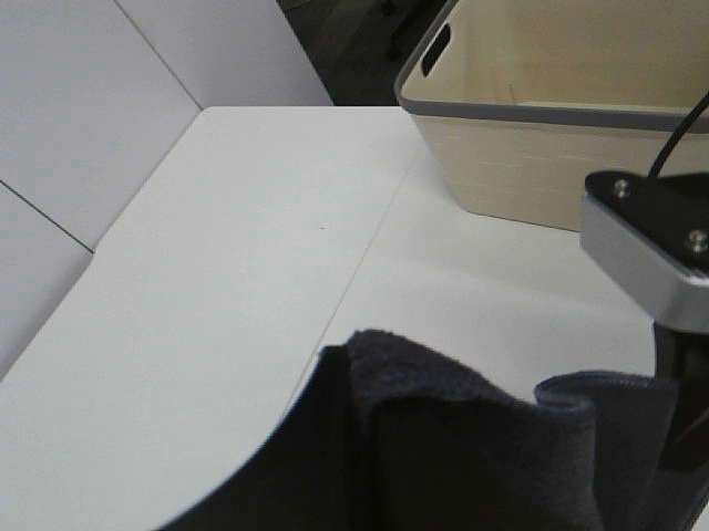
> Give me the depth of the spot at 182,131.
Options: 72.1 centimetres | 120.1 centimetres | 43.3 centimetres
120.1 centimetres
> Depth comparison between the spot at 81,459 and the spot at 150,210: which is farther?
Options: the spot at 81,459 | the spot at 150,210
the spot at 150,210
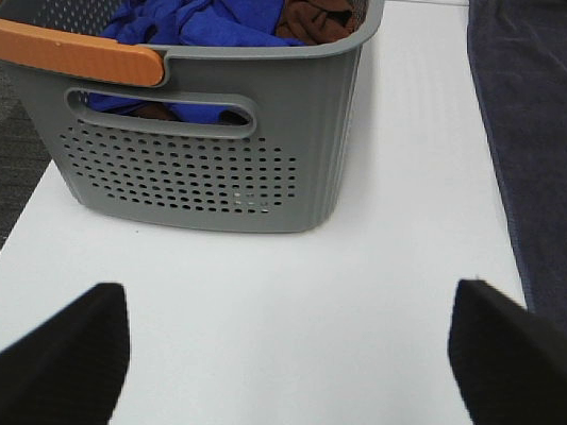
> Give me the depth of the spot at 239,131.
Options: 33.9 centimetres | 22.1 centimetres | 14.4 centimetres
33.9 centimetres
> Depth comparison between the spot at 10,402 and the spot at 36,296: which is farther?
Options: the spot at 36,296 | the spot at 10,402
the spot at 36,296
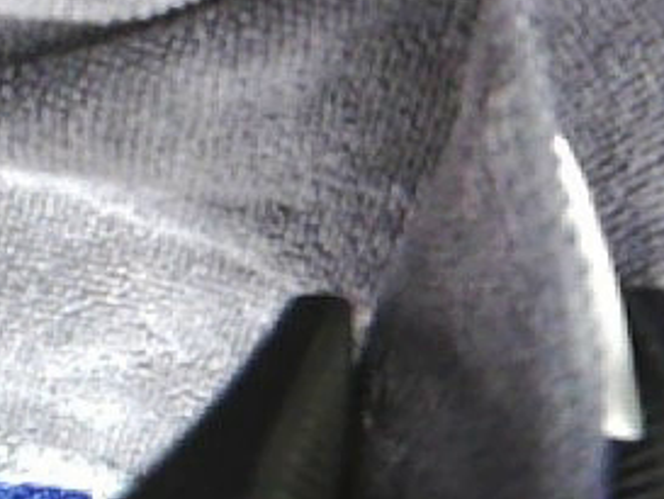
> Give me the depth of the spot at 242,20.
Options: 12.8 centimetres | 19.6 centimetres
12.8 centimetres
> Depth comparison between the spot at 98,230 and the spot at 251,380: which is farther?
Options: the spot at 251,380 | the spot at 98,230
the spot at 98,230
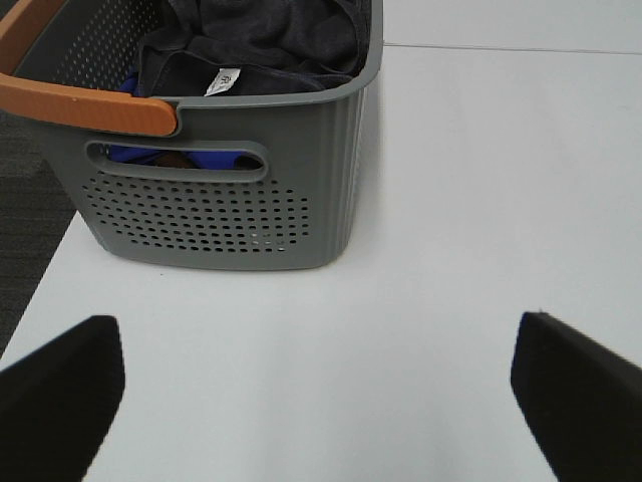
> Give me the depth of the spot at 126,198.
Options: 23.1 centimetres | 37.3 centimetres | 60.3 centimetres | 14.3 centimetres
37.3 centimetres
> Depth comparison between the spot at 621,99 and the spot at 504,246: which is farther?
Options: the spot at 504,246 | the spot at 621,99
the spot at 621,99
